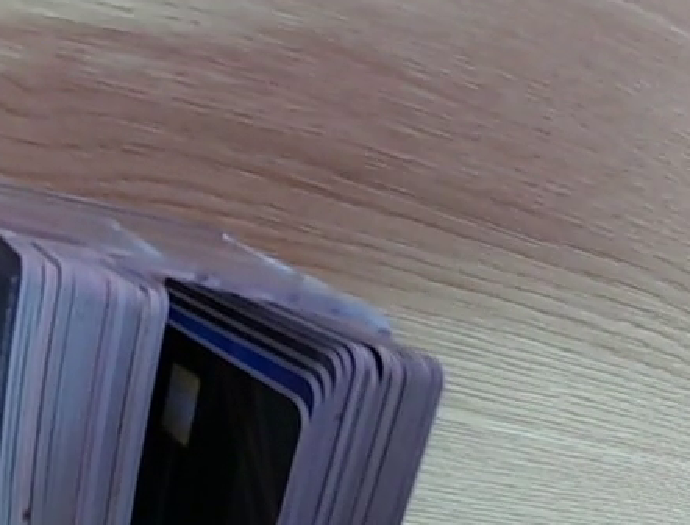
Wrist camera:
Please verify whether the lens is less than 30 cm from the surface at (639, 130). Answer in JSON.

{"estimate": true}

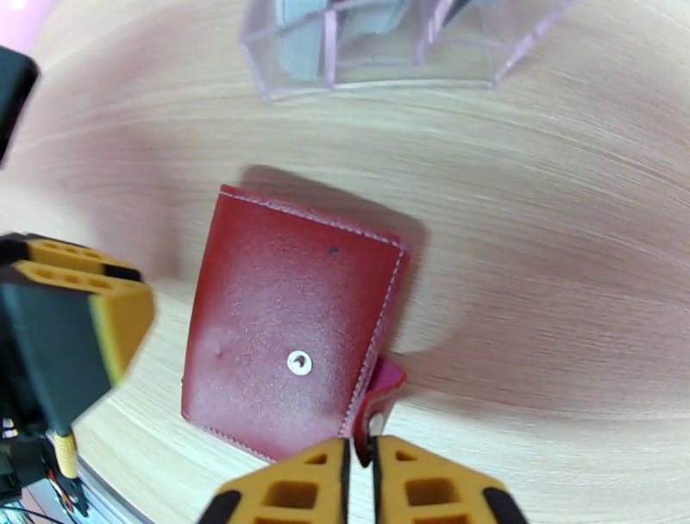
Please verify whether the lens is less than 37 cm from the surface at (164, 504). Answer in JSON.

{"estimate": true}

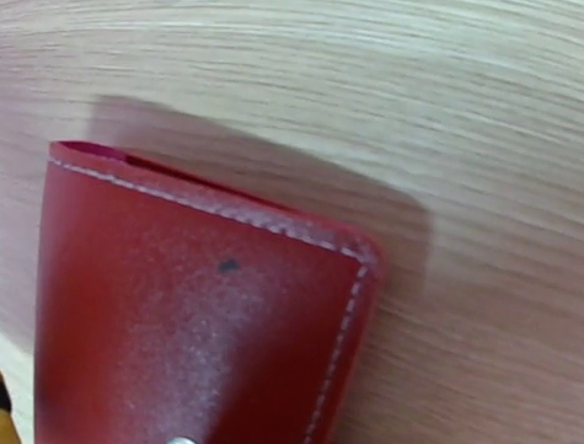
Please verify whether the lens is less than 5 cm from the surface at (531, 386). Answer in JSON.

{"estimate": false}

